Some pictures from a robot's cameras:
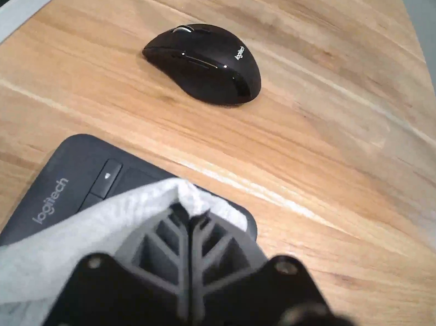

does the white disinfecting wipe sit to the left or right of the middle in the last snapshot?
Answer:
left
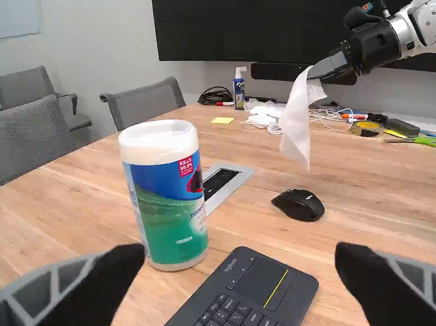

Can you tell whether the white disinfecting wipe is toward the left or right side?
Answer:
right
